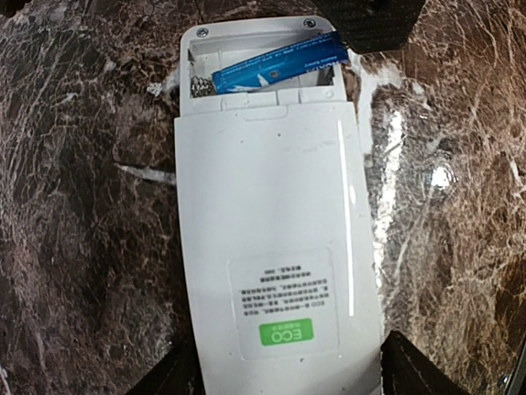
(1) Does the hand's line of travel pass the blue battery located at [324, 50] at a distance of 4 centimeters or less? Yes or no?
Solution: No
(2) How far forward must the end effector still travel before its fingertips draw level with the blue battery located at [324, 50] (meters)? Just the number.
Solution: 0.033
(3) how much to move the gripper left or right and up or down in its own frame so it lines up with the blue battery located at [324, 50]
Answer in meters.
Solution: right by 0.009 and up by 0.088
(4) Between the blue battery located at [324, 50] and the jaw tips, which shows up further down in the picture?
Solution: The jaw tips
